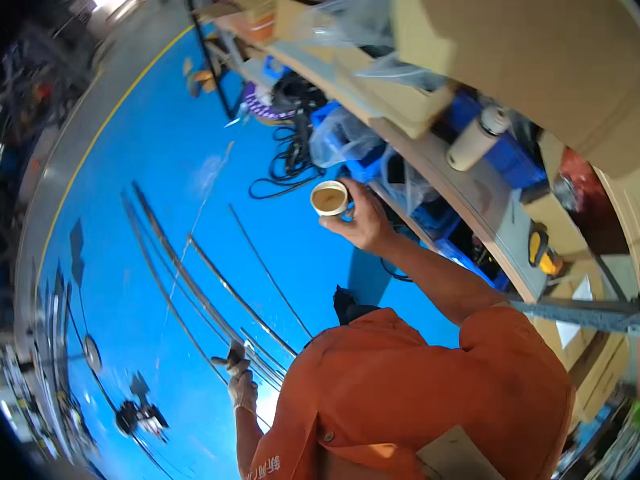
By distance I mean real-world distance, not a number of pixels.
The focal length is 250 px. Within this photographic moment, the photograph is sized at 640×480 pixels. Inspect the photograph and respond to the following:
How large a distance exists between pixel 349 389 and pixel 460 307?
232 millimetres

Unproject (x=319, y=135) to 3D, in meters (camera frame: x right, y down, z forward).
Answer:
(-0.006, -0.397, 0.875)

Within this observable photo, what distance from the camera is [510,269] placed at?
20.60 inches

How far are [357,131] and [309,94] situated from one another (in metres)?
0.40

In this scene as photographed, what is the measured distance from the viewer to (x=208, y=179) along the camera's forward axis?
1.41m

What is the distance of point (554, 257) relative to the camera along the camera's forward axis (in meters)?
0.44

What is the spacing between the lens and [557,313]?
403 millimetres

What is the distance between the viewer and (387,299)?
1.23 meters

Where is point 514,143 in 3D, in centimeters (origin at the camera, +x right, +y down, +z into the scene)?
(45.6, -22.7, 41.3)

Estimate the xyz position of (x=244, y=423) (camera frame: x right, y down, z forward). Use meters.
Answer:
(-0.188, 0.438, 0.448)

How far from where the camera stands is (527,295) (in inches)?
19.40

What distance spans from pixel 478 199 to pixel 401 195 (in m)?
0.29

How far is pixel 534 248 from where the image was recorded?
1.527 feet

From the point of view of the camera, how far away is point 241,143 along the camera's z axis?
137.9cm

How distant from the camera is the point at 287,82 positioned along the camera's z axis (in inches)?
40.00

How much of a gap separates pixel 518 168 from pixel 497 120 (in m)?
0.28
